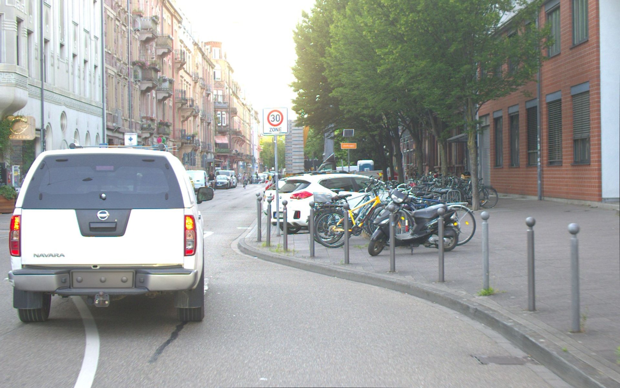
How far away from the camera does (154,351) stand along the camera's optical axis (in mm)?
9618

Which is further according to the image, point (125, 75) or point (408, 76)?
point (125, 75)

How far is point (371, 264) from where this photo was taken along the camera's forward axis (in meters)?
17.3

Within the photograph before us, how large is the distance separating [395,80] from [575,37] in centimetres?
710

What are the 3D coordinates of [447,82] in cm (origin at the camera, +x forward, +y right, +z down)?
(3405, 428, -328)

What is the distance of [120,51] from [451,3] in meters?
36.5

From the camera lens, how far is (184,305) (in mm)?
10571

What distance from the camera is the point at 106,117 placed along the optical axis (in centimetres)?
6081

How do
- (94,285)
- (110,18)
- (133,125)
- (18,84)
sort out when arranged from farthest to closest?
(133,125) → (110,18) → (18,84) → (94,285)

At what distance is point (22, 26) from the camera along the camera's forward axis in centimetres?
4041

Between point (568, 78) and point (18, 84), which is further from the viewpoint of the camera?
point (18, 84)

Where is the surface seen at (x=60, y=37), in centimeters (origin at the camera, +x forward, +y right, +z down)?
(4981, -1114, -683)

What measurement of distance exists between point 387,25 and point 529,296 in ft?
76.7

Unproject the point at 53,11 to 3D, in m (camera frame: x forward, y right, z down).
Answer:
(48.18, -11.09, -7.71)

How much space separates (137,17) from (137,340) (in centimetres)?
6380

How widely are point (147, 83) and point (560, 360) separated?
224 ft

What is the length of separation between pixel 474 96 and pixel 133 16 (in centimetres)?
3954

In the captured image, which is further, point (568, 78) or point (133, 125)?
point (133, 125)

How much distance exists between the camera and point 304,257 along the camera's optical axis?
18875 mm

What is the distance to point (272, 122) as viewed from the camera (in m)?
24.8

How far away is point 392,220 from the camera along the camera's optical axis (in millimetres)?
18114

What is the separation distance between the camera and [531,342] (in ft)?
32.2

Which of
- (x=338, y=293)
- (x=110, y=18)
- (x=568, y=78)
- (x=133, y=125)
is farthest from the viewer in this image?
(x=133, y=125)
